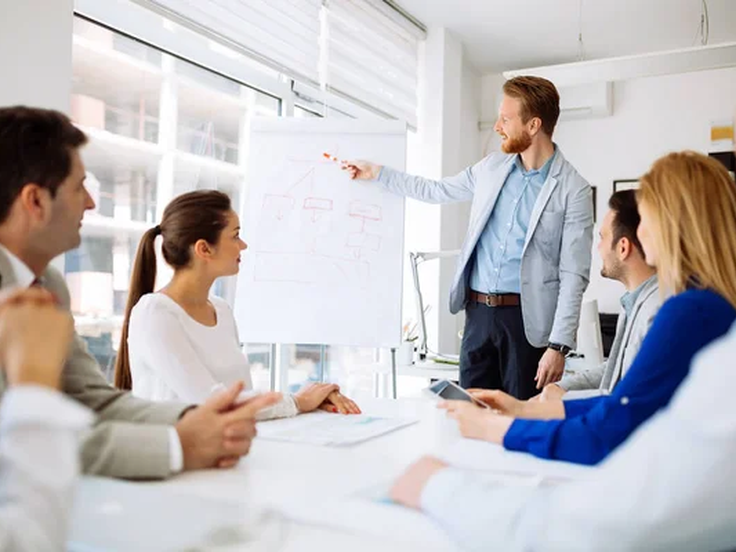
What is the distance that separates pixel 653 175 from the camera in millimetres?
1350

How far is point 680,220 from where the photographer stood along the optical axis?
1278 millimetres

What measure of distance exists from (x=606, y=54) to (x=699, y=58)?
2510 millimetres

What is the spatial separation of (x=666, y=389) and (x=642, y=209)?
363mm

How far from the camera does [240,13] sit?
3456 millimetres

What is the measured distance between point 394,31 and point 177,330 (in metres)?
3.69

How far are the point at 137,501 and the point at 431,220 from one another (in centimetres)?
445

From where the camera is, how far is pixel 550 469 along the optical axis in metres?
1.21

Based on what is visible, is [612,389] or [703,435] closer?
[703,435]

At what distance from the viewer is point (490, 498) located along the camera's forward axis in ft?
2.72

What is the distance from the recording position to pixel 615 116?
19.0ft

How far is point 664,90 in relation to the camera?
5.62m

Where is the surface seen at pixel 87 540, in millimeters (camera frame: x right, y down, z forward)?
(-333, 314, 846)

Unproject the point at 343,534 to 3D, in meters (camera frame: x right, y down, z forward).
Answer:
(-0.03, 0.31, 0.85)

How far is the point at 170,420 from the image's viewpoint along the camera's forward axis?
4.18ft

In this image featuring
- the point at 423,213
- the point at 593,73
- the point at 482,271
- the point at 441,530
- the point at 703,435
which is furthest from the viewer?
the point at 423,213

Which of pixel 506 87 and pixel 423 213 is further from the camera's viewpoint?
pixel 423 213

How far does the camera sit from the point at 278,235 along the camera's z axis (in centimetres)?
307

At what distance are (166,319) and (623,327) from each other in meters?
1.17

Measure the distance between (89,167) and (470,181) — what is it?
5.28ft

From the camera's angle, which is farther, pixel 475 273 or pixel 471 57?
pixel 471 57

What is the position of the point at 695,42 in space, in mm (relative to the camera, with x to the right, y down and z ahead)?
(2424, -1734, 5362)

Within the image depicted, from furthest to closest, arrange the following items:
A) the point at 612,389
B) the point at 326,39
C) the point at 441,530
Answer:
the point at 326,39 > the point at 612,389 > the point at 441,530
